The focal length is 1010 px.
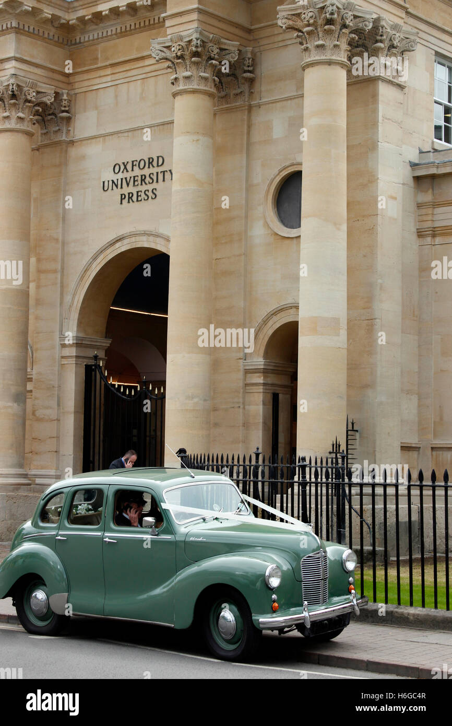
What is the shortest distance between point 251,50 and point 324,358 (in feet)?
24.7

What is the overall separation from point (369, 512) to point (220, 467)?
9.86 feet

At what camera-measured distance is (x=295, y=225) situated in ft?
67.7

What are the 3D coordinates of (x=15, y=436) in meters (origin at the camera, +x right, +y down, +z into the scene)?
(-4.80, 1.68, 23.03)

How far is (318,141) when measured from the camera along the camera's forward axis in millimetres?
17656

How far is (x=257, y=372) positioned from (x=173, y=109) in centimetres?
639

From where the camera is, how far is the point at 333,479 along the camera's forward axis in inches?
554

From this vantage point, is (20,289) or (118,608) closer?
(118,608)

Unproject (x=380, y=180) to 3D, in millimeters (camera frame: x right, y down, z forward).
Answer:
(2919, -3441, 19000)

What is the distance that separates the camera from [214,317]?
69.8 ft

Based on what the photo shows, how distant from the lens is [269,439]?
2086 centimetres

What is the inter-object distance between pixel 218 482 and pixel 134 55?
48.1 feet

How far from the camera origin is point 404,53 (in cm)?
1953

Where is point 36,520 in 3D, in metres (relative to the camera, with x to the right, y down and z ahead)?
(-2.20, 1.82, 11.66)

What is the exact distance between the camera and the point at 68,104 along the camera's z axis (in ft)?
80.6

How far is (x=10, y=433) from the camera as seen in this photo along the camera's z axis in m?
23.0

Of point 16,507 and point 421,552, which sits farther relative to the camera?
point 16,507

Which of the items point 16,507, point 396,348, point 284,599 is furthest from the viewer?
point 16,507

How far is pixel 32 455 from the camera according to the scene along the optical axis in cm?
2438

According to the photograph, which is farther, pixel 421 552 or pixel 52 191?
pixel 52 191

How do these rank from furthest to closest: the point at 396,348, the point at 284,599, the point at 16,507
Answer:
the point at 16,507 > the point at 396,348 > the point at 284,599

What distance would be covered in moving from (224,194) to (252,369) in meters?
3.81

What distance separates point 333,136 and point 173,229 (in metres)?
4.09
